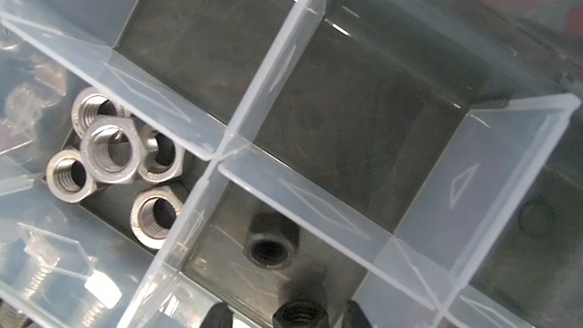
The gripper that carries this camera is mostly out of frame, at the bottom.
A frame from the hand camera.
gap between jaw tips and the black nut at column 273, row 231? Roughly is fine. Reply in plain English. Straight-line range from the fingertips to the black nut at column 273, row 231: 4 centimeters.
